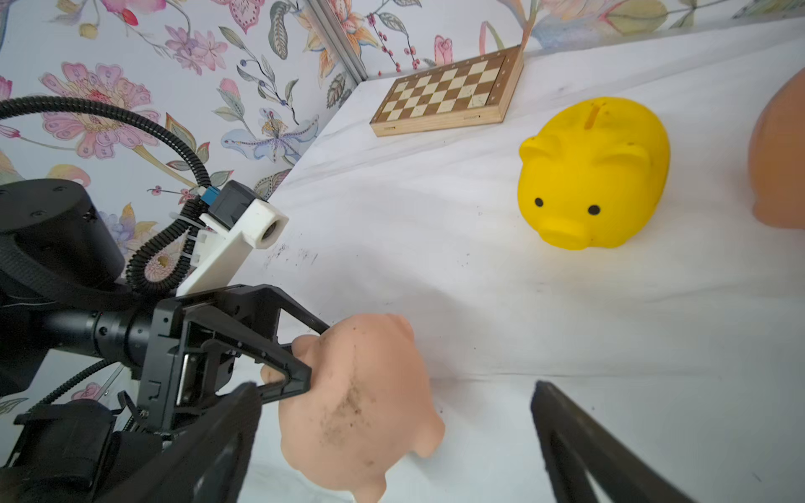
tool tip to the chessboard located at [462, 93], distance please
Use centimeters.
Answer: 43.8 cm
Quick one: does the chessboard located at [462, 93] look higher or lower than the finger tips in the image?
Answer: higher
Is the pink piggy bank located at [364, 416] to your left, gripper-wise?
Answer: yes
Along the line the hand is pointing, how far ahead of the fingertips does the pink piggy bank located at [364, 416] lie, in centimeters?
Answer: 4.7 cm
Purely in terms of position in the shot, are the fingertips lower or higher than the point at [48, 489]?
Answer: higher
